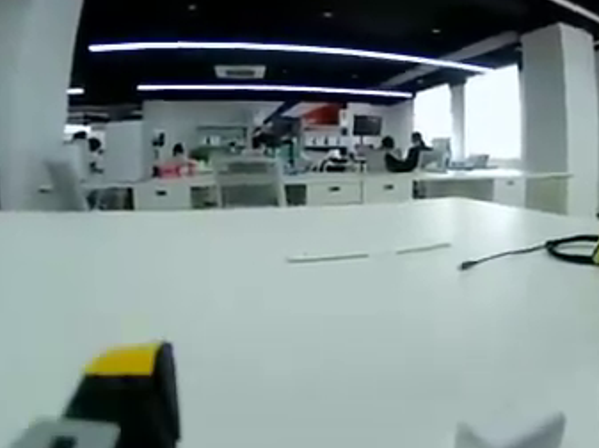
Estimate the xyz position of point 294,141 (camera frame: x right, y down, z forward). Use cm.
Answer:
(-10.3, -132.2, 597.6)

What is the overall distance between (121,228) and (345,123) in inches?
216.26

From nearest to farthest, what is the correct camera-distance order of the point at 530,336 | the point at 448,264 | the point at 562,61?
the point at 530,336 < the point at 448,264 < the point at 562,61

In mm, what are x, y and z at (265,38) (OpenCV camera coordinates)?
(-564, -2522, 4752)

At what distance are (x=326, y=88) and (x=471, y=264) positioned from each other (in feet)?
18.818

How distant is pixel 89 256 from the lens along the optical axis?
0.594 meters

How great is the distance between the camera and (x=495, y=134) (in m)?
5.256

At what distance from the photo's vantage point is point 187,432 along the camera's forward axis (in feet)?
0.667

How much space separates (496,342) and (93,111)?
275.22 inches

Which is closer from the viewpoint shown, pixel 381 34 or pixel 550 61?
pixel 550 61

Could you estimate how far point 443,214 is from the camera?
3.210 feet

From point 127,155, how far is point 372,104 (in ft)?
14.719

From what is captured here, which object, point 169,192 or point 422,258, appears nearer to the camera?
point 422,258

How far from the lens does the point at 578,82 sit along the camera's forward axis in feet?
11.076

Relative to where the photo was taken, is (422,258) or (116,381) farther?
(422,258)

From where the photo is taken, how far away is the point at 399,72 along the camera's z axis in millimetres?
5537

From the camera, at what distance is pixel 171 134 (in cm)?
585.4

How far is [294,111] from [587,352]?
6.028 metres

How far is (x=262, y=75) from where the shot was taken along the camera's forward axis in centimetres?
567.4

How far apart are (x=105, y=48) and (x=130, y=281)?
17.696 ft

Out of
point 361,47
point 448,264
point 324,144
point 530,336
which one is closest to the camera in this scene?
point 530,336

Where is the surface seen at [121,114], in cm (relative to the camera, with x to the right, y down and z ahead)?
(-317.2, -172.3, 580.4)

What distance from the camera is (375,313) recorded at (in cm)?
38.0
